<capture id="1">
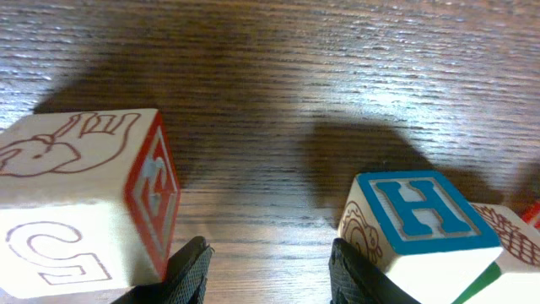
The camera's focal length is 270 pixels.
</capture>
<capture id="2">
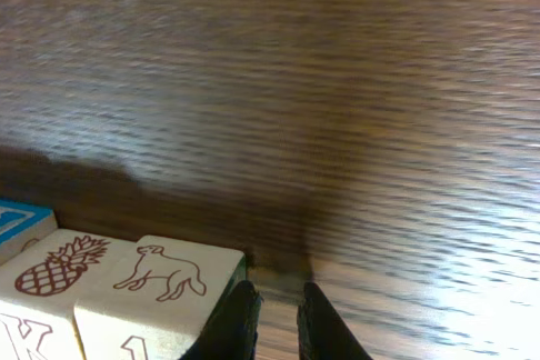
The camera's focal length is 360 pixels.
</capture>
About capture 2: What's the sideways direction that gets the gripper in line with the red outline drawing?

Left.

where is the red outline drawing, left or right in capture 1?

Right.

